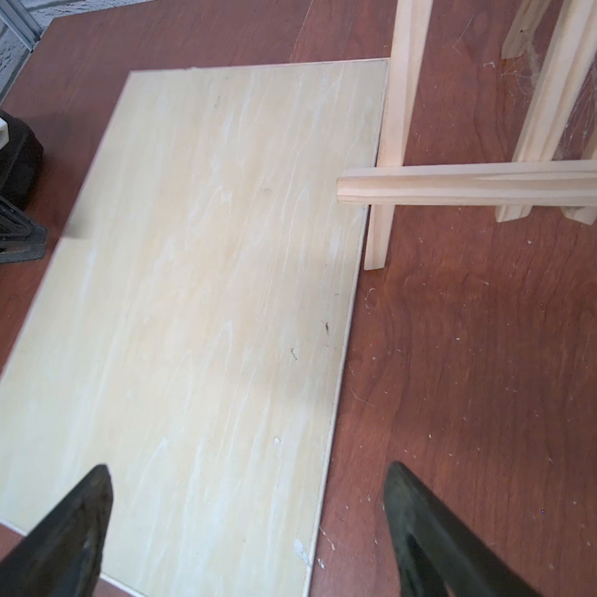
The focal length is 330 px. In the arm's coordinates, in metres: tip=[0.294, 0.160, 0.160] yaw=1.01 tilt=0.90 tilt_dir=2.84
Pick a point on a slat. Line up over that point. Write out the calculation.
Slat: at (562, 177)
Going straight down, the gripper lands at: (322, 462)
Error right in the image ~ 0.134 m
Error up in the image ~ 0.120 m
Image right, in the arm's axes = (cos(yaw), sin(yaw)) = (cos(1.01), sin(1.01)) = (0.532, 0.847)
Image up, in the arm's axes = (-sin(yaw), cos(yaw)) = (-0.847, 0.532)
Move = error right * image right + error up * image up = 0.134 * (0.532, 0.847) + 0.120 * (-0.847, 0.532) = (-0.030, 0.177) m
New position = tip + move = (0.294, 0.160) + (-0.030, 0.177) = (0.264, 0.337) m
Distance to move = sqrt((-0.030)**2 + 0.177**2) = 0.180 m
Lined up before moving (within 0.02 m)? 0.180 >= 0.02, so no
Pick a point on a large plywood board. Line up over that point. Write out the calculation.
Large plywood board: at (174, 367)
Going straight down, the gripper lands at: (322, 462)
Error right in the image ~ -0.120 m
Error up in the image ~ 0.067 m
Image right, in the arm's axes = (cos(yaw), sin(yaw)) = (cos(1.01), sin(1.01)) = (0.532, 0.847)
Image up, in the arm's axes = (-sin(yaw), cos(yaw)) = (-0.847, 0.532)
Move = error right * image right + error up * image up = -0.120 * (0.532, 0.847) + 0.067 * (-0.847, 0.532) = (-0.121, -0.066) m
New position = tip + move = (0.294, 0.160) + (-0.121, -0.066) = (0.173, 0.094) m
Distance to move = sqrt((-0.121)**2 + (-0.066)**2) = 0.138 m
Lined up before moving (within 0.02 m)? 0.138 >= 0.02, so no
